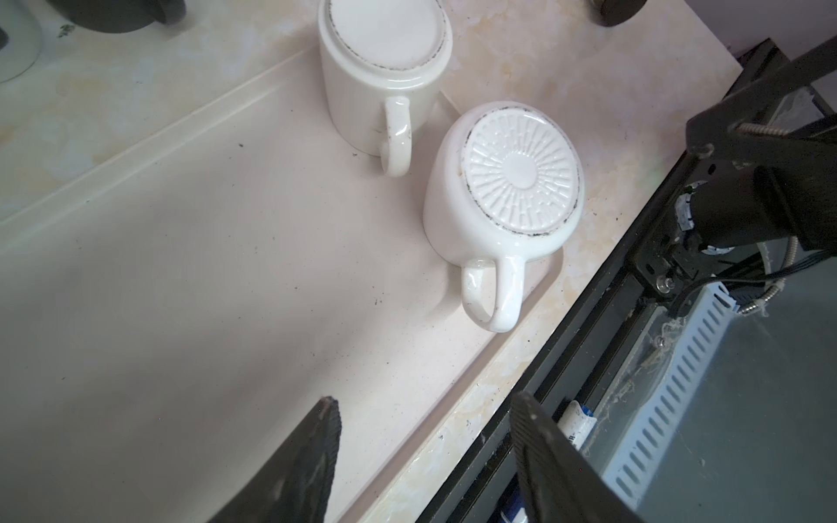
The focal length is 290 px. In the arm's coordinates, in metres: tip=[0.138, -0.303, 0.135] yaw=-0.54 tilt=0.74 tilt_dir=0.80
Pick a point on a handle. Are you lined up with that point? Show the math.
Handle: at (396, 149)
Going straight down, the gripper lands at: (385, 368)
Offset right in the picture: about -0.003 m
Offset up in the picture: about 0.129 m
Picture right, in the arm's axes = (cos(yaw), sin(yaw)) = (cos(-0.54), sin(-0.54)) = (0.858, -0.514)
Picture up, in the arm's axes = (-sin(yaw), cos(yaw)) = (0.514, 0.858)
Move = offset right * picture right + offset up * picture up = -0.003 * (0.858, -0.514) + 0.129 * (0.514, 0.858) = (0.064, 0.112) m
Target = tip + move = (0.138, -0.303) + (0.064, 0.112) = (0.202, -0.191) m
Length of the move = sqrt(0.064^2 + 0.112^2) = 0.129 m
Lined up (within 0.02 m)? 0.129 >= 0.02, so no
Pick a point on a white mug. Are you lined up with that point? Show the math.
White mug: at (504, 200)
Going straight down, the gripper lands at: (385, 368)
Offset right in the picture: about 0.054 m
Offset up in the picture: about 0.089 m
Picture right, in the arm's axes = (cos(yaw), sin(yaw)) = (cos(-0.54), sin(-0.54)) = (0.858, -0.514)
Picture up, in the arm's axes = (-sin(yaw), cos(yaw)) = (0.514, 0.858)
Move = offset right * picture right + offset up * picture up = 0.054 * (0.858, -0.514) + 0.089 * (0.514, 0.858) = (0.092, 0.049) m
Target = tip + move = (0.138, -0.303) + (0.092, 0.049) = (0.230, -0.254) m
Length of the move = sqrt(0.092^2 + 0.049^2) = 0.104 m
Lined up (within 0.02 m)? 0.104 >= 0.02, so no
